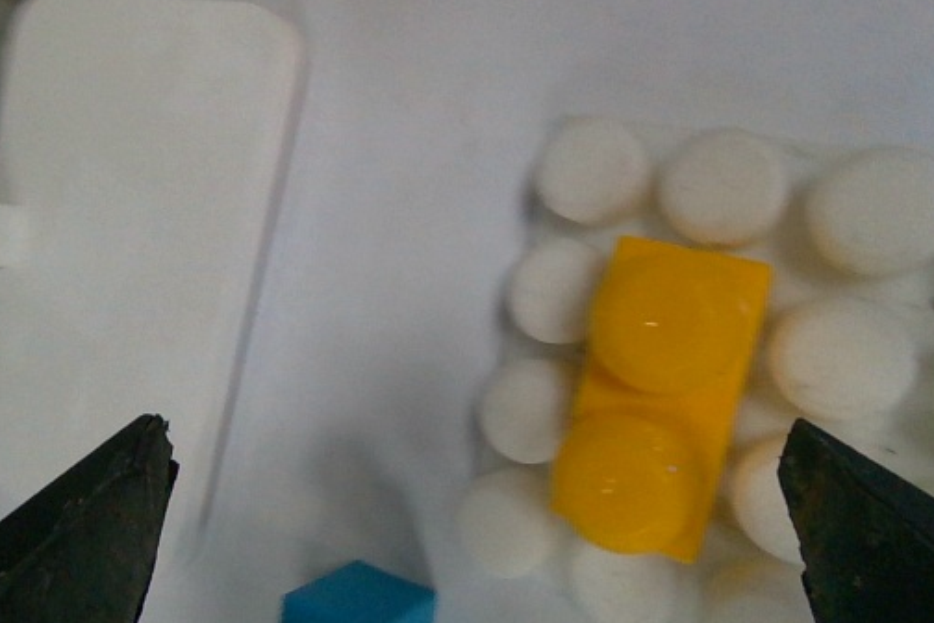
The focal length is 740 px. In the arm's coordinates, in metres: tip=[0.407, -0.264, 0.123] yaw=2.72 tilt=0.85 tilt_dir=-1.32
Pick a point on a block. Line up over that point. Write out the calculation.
Block: at (655, 401)
Spot straight below the gripper: (614, 426)
Gap right in the image ~ 0.006 m
Gap up in the image ~ 0.005 m
Image right, in the arm's axes = (cos(yaw), sin(yaw)) = (cos(2.72), sin(2.72)) = (-0.912, 0.409)
Image up, in the arm's axes = (-sin(yaw), cos(yaw)) = (-0.409, -0.912)
Move = gap right * image right + gap up * image up = 0.006 * (-0.912, 0.409) + 0.005 * (-0.409, -0.912) = (-0.008, -0.002) m
Goal = tip + move = (0.407, -0.264) + (-0.008, -0.002) = (0.399, -0.266) m
Distance to move = sqrt((-0.008)**2 + (-0.002)**2) = 0.008 m
Lined up before the move (within 0.02 m)? 0.008 < 0.02, so yes
